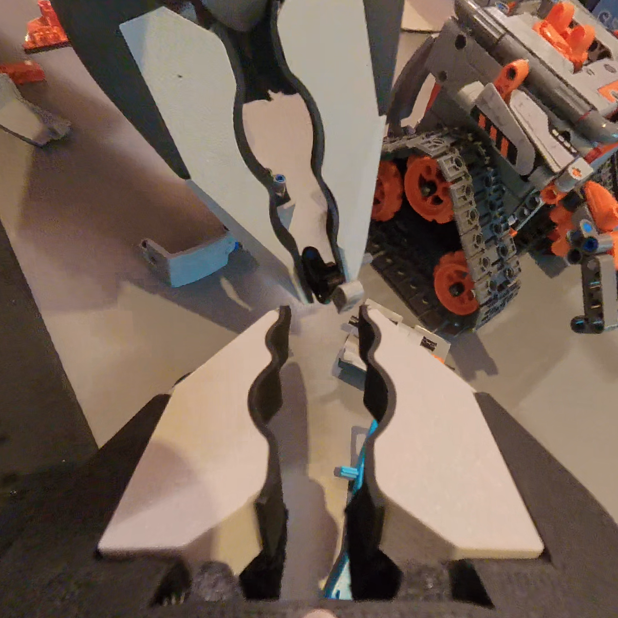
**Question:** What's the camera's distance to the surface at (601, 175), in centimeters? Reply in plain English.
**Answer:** In camera coordinates, the surface at (601, 175) has a depth of 26.5 centimeters.

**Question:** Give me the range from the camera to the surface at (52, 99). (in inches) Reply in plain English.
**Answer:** In this image, the depth of the surface at (52, 99) is roughly 10.5 inches.

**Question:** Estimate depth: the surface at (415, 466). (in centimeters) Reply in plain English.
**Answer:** From the viewpoint of this photo, the surface at (415, 466) is 7.3 centimeters away.

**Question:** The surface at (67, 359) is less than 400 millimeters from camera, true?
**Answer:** yes

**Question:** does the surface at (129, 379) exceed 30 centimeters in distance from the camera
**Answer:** no

